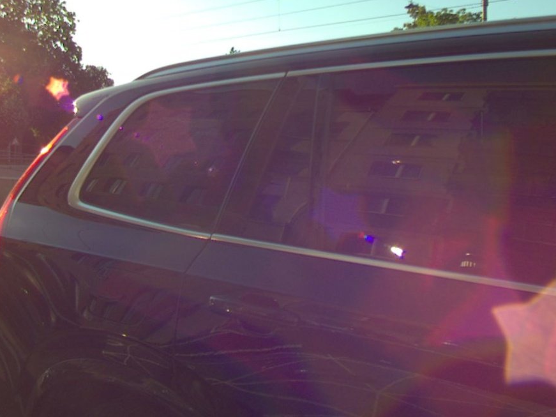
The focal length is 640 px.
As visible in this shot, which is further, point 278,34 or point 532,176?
point 278,34

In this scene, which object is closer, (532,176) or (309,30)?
(532,176)

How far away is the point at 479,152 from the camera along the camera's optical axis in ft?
4.50

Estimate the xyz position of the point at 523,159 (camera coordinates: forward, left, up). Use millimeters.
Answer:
(1299, -455, 93)

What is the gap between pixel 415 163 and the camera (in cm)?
151

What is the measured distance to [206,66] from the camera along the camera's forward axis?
65.6 inches

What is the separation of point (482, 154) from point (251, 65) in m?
0.64

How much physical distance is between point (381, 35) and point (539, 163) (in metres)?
0.59

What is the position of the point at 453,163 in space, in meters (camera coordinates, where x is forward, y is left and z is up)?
(1.48, -0.38, 0.10)

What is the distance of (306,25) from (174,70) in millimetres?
530

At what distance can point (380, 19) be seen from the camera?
1593 millimetres

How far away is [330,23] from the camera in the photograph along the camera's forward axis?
63.6 inches

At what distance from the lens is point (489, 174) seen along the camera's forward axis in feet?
4.90

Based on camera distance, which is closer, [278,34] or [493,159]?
[493,159]

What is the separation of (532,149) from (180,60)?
105 centimetres

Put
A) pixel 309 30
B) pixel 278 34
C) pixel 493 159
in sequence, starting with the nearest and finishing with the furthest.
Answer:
pixel 493 159 → pixel 309 30 → pixel 278 34

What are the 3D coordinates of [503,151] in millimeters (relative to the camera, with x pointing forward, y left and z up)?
(1422, -461, 120)

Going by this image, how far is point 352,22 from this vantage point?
162 cm

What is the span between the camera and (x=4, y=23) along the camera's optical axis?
65916 mm

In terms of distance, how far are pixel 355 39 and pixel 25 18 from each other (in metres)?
67.5

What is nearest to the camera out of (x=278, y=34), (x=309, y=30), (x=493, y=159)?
(x=493, y=159)

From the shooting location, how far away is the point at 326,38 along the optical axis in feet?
5.66

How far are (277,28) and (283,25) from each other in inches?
1.6
